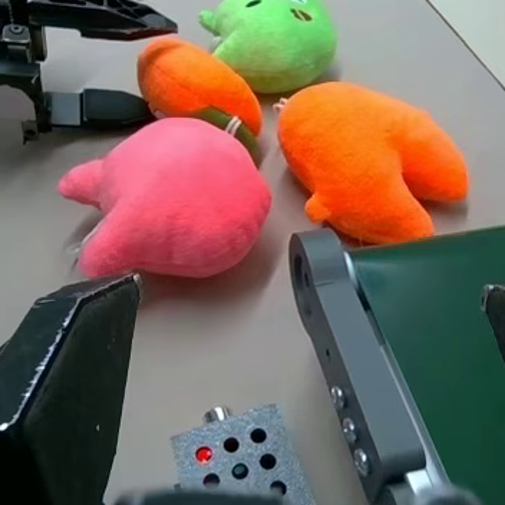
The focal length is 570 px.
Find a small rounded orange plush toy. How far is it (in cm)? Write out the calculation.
Pixel: (370, 155)
Edges: (279, 128), (448, 200)
Size in the image = sqrt((448 - 279)^2 + (200 - 128)^2) = 184 px
True size: about 10.0 cm
Depth = focal length * true size / size in the image = 570 * 10.0 / 184 = 31.0 cm
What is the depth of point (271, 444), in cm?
19.9
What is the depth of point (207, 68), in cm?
32.4
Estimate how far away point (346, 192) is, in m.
0.280
